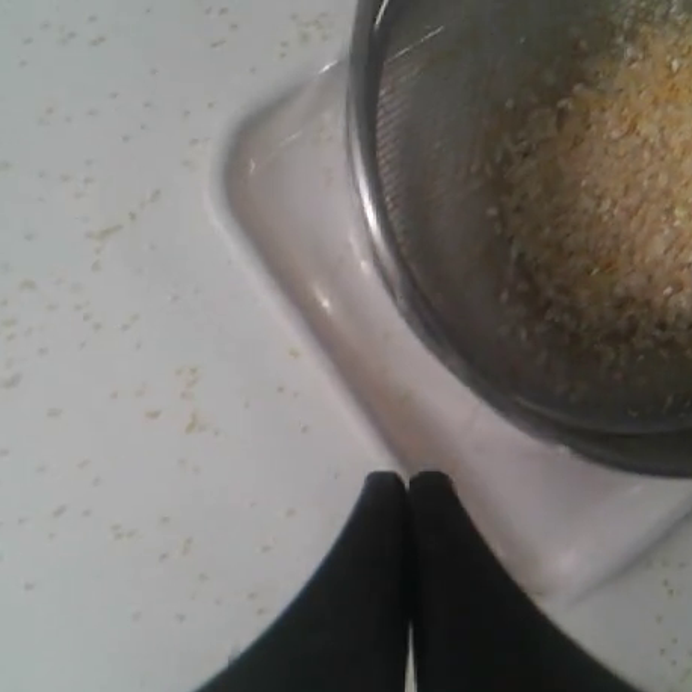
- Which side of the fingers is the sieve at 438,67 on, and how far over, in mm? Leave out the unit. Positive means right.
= 13
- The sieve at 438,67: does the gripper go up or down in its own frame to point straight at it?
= up
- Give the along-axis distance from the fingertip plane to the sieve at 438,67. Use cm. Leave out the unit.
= 16.3
